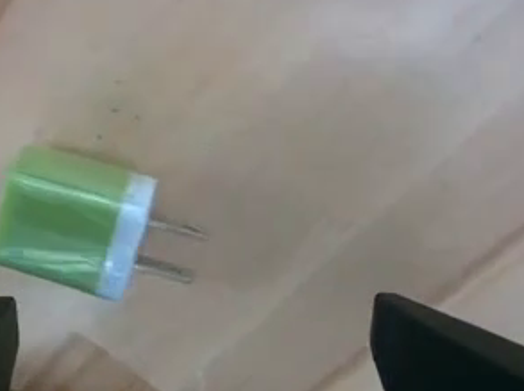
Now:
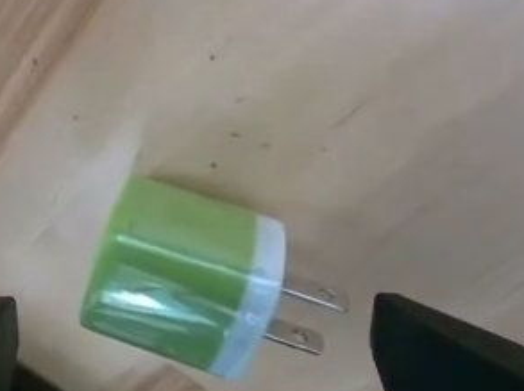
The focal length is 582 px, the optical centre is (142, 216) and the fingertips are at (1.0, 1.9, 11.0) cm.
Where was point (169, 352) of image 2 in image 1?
[62, 275]
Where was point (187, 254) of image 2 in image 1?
[73, 187]
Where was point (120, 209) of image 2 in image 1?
[21, 159]
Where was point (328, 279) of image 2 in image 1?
[192, 220]
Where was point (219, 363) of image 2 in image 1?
[102, 280]
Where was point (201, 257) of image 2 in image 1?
[84, 190]
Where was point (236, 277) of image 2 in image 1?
[112, 205]
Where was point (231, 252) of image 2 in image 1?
[109, 186]
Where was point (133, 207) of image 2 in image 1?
[30, 157]
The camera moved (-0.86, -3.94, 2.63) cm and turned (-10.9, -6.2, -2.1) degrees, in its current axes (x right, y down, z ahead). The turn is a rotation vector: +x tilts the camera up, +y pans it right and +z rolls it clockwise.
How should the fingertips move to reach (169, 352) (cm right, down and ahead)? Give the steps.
Match in image 1: (62, 275)
Lens distortion: small
Corrected for the turn = (62, 275) rotated by (10.9, 6.2, 2.1) degrees = (126, 162)
Parallax in y = 162 − 352 = -190 px
Pixels from centre = 162 − 216 = -54 px
Depth = (focal length × move down − pixels from centre × move ahead) ÷ parallax = (582 × (-3.94) − (-54) × 2.63) ÷ (-190) = (-2293.08 − (-142.02)) ÷ (-190) = -2151.06 ÷ (-190) = 11.3 cm
Right of the camera = (x − centre x) × depth ÷ focal length = (169 − 142) × 11.3 ÷ 582 = 0.5 cm
Down from the camera = (y − centre y) × depth ÷ focal length = (352 − 216) × 11.3 ÷ 582 = 2.6 cm
From the fingertips = (right, down, depth) − fingertips = (0.5, 2.6, 11.3) − (1.0, 1.9, 11.0) = (-0.5, 0.7, 0.3) cm
Is that point where the fingertips would close? yes
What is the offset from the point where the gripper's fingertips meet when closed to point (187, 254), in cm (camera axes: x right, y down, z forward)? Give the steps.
Match in image 1: (73, 187)
Lens distortion: small
Corrected for the turn = (73, 187) rotated by (10.9, 6.2, 2.1) degrees = (139, 73)
Parallax in y = 73 − 254 = -181 px
Pixels from centre = 73 − 216 = -143 px
Depth = (focal length × move down − pixels from centre × move ahead) ÷ parallax = (582 × (-3.94) − (-143) × 2.63) ÷ (-181) = (-2293.08 − (-376.09)) ÷ (-181) = -1916.99 ÷ (-181) = 10.6 cm
Right of the camera = (x − centre x) × depth ÷ focal length = (187 − 142) × 10.6 ÷ 582 = 0.8 cm
Down from the camera = (y − centre y) × depth ÷ focal length = (254 − 216) × 10.6 ÷ 582 = 0.7 cm
From the fingertips = (right, down, depth) − fingertips = (0.8, 0.7, 10.6) − (1.0, 1.9, 11.0) = (-0.2, -1.2, -0.4) cm
Is that point where the fingertips would close? maybe
